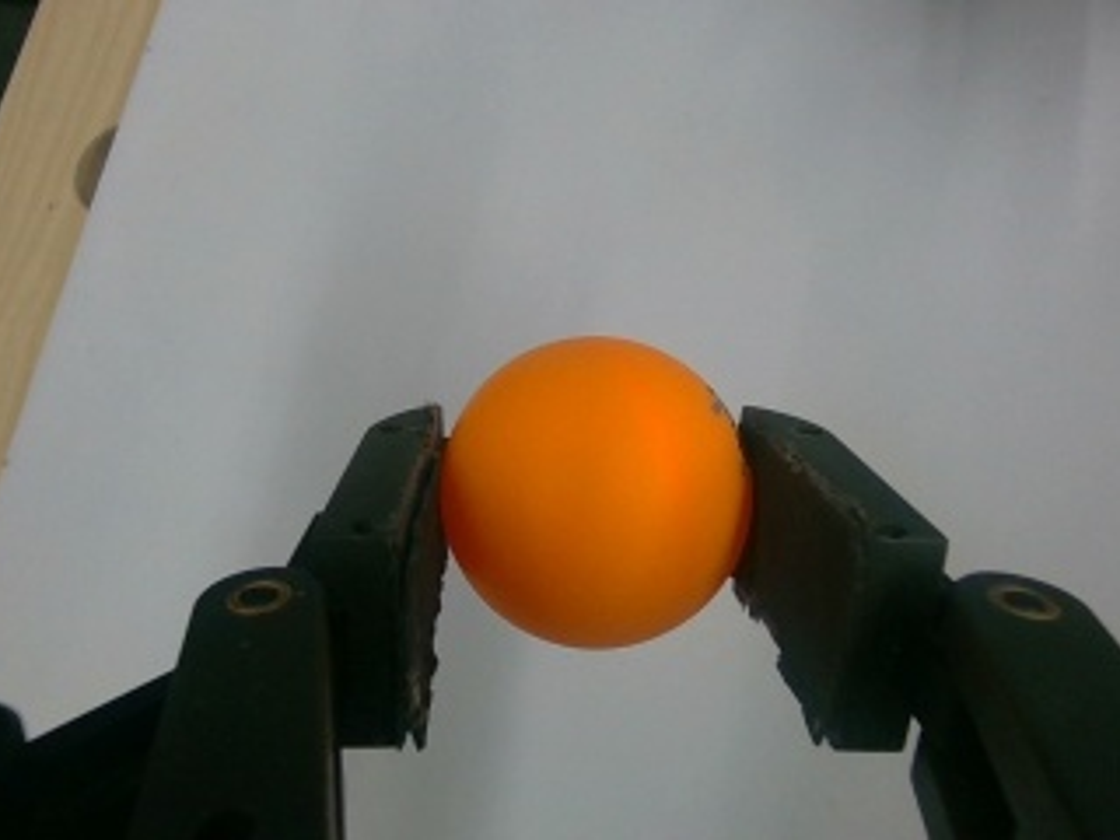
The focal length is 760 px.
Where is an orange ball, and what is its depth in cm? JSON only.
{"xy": [593, 467], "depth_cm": 7.6}
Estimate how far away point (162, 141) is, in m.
0.354
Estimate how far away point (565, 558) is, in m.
0.077
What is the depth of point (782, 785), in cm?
23.6
